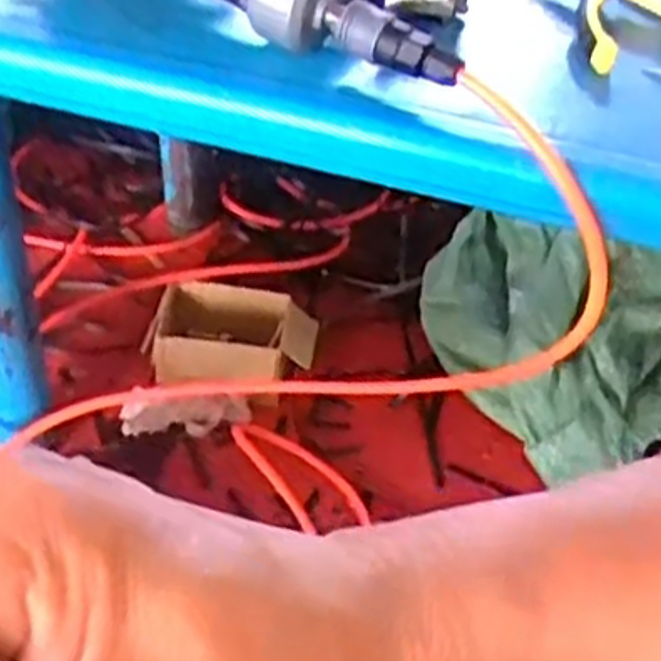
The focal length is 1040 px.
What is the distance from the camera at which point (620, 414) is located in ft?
3.305

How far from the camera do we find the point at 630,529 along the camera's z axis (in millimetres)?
228

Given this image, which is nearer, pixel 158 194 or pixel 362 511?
pixel 362 511

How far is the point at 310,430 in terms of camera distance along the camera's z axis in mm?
1105

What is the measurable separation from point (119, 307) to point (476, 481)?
17.89 inches

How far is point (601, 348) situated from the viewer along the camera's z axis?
3.426 feet

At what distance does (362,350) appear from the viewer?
3.944 ft

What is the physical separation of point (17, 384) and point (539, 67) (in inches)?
20.95

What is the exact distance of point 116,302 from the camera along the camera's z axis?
1.194m

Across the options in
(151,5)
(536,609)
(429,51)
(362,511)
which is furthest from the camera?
(362,511)

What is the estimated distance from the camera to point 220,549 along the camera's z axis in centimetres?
17.1

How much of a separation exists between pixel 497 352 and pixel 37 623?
0.999 m

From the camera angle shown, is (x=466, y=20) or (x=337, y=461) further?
(x=337, y=461)

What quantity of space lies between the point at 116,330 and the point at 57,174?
321 mm

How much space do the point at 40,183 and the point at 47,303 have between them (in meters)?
0.261

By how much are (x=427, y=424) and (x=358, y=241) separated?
326 mm

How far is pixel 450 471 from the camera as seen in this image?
1069 mm

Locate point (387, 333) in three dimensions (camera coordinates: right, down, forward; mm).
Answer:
(67, 4, 1228)

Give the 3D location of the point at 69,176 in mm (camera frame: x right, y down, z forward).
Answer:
(-359, -211, 1415)

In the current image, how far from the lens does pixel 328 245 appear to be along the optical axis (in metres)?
1.354

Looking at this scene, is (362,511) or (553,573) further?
(362,511)

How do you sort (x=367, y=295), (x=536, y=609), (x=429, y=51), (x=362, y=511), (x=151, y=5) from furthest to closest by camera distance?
(x=367, y=295), (x=362, y=511), (x=151, y=5), (x=429, y=51), (x=536, y=609)

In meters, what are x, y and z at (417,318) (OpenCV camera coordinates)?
(0.105, -0.014, 1.266)
